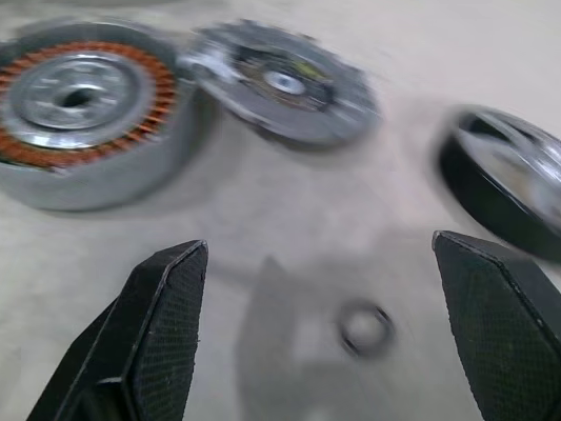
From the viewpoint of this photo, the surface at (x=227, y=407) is 12 cm away.
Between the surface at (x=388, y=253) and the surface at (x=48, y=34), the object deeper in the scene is the surface at (x=48, y=34).
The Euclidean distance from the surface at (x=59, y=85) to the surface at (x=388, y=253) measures 14 cm.
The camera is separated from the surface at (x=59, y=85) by 16 cm.
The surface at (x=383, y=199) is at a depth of 17 cm.
